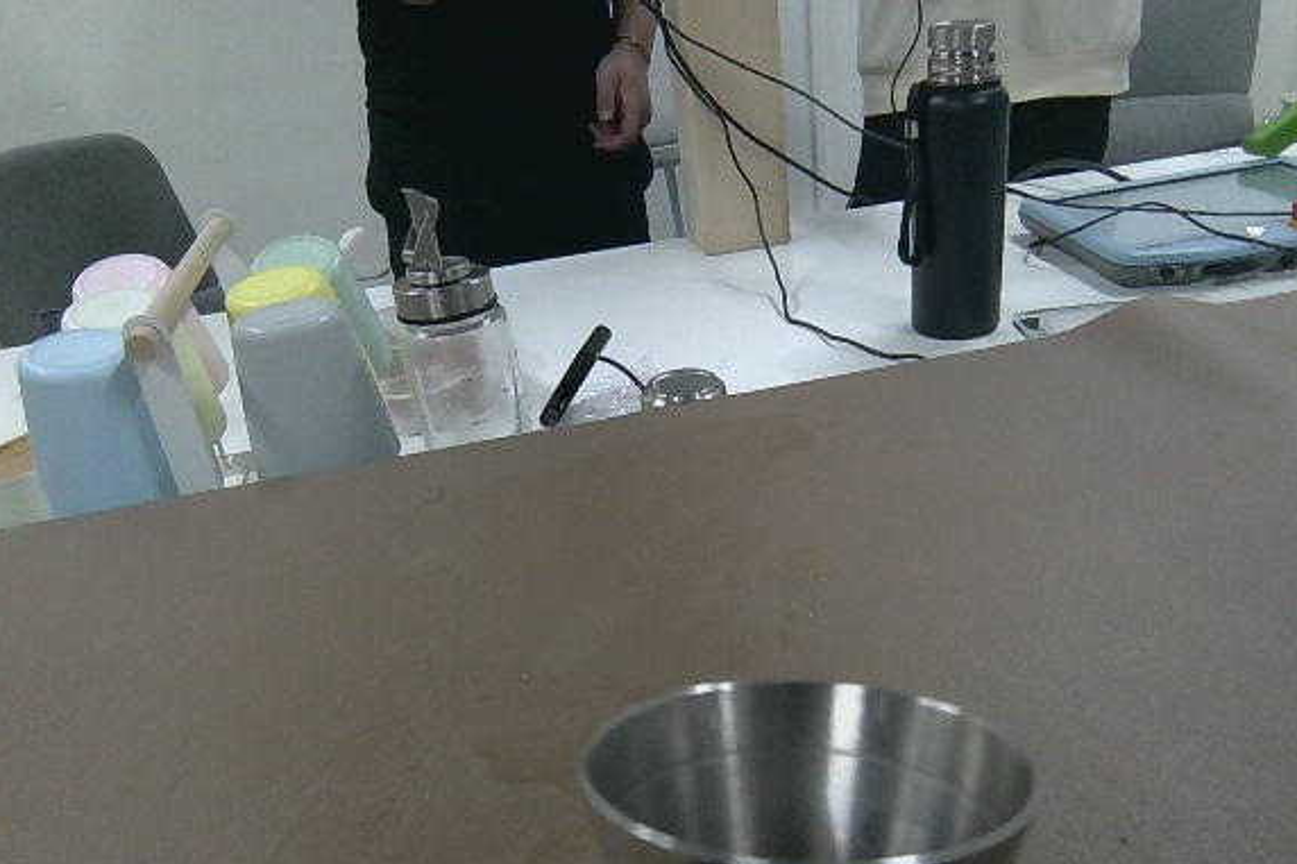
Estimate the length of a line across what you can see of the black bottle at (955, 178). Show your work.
True size ≈ 7.0 cm
Opposite edges: (911, 177), (1006, 181)
Size in pixels = √((1006 − 911)² + (181 − 177)²) = 95 px
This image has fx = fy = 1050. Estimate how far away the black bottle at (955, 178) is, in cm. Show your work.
Distance = focal length × true size / size in pixels = 1050 × 7.0 / 95 = 77.4 cm
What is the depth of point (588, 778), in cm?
19.1
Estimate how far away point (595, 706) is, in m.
0.336
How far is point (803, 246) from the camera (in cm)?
110.3
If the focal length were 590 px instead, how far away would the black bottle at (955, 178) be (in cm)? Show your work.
Distance = focal length × true size / size in pixels = 590 × 7.0 / 95 = 43.5 cm
